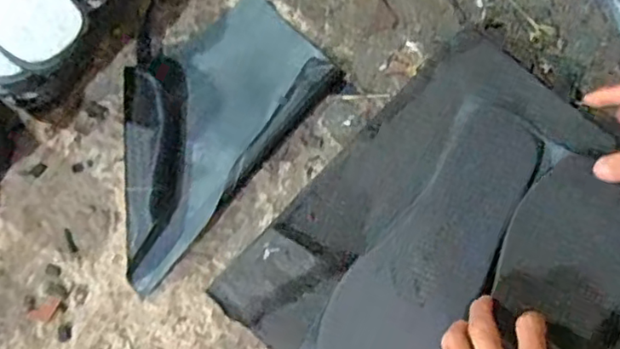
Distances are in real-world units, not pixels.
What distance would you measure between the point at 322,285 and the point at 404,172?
118 millimetres

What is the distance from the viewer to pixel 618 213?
0.485 meters

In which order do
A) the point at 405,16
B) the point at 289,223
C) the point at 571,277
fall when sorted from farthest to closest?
the point at 405,16 > the point at 289,223 > the point at 571,277

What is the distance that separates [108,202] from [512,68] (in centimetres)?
39.7

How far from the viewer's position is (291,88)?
0.582 meters

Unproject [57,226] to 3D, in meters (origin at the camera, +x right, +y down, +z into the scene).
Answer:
(-0.232, 0.048, 0.604)

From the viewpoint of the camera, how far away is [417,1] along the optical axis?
58.8cm

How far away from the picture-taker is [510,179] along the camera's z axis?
0.506m

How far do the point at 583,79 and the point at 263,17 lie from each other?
316 mm

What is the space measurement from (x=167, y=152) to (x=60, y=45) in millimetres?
124

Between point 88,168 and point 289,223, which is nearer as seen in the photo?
point 289,223

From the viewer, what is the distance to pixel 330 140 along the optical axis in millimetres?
574

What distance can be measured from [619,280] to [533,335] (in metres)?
0.123

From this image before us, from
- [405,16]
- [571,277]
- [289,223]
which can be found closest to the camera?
[571,277]

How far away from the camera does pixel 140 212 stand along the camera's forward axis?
1.858 feet

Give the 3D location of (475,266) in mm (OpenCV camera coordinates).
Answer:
(136, 75, 492)

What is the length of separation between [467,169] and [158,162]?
0.278 meters

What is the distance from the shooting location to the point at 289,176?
57.7cm

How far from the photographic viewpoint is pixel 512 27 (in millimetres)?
563

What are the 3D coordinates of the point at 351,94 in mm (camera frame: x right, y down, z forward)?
(40, -77, 583)

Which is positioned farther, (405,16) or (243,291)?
(405,16)

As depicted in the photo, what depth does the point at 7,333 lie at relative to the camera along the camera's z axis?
580mm

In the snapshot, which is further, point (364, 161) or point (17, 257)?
point (17, 257)
